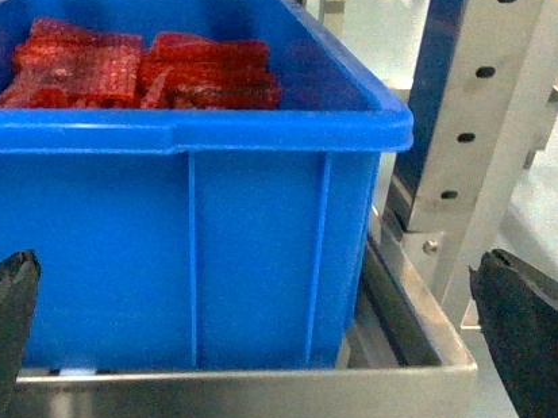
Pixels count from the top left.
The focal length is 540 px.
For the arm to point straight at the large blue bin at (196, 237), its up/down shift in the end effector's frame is 11.2 cm down.
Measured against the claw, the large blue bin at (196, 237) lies left.
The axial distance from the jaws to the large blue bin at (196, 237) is 14.0 cm.
